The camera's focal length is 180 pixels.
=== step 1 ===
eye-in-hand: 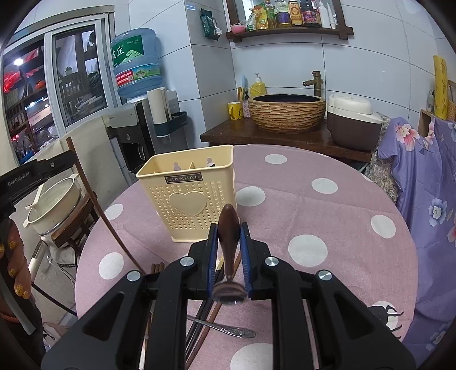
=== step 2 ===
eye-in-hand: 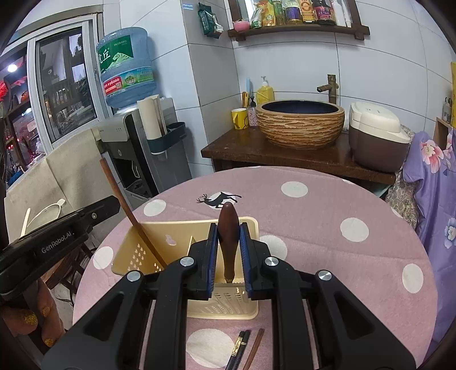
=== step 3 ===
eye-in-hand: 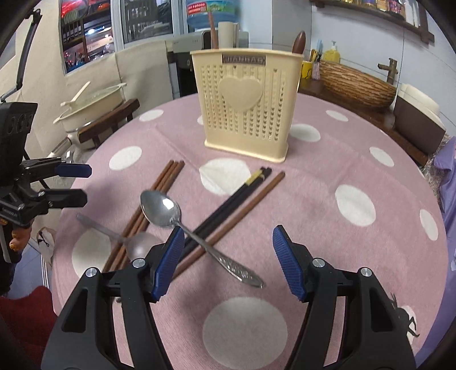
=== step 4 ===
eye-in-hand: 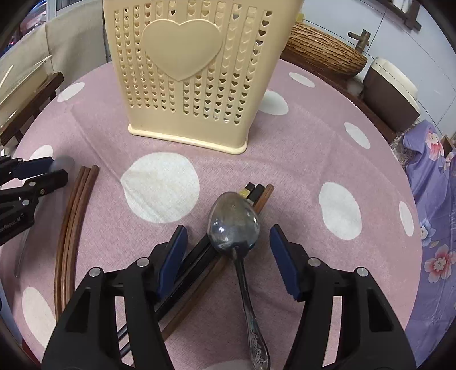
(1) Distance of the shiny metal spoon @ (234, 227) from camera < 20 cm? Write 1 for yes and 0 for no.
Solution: 1
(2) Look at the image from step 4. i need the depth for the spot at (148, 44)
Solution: 8.4 cm from the camera.
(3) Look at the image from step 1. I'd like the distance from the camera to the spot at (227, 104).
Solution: I'd estimate 101.9 cm.
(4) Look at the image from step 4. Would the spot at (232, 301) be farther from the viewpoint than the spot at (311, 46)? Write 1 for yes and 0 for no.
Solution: 0
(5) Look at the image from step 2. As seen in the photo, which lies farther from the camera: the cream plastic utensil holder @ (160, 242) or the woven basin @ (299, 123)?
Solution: Probably the woven basin.
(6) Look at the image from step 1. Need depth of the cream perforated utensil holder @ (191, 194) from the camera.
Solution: I'd estimate 24.3 cm.
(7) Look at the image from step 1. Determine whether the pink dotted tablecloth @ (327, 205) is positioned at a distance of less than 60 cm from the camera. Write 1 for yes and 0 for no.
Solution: 1
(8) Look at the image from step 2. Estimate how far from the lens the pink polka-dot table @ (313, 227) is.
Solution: The pink polka-dot table @ (313, 227) sits about 31.9 cm away.
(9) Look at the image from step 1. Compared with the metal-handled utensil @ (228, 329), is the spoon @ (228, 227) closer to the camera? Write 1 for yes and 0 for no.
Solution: 1
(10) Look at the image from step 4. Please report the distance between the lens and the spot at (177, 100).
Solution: I'd estimate 12.9 cm.
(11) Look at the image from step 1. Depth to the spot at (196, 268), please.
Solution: 7.3 cm or so.
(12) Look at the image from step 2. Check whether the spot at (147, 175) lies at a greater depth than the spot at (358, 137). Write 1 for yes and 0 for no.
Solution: 1
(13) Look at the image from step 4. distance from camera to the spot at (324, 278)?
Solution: Looks like 6.2 cm.
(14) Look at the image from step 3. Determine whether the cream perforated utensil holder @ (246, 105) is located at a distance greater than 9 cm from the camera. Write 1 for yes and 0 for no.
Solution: 1
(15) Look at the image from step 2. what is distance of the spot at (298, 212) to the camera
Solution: It's about 36.3 cm away.
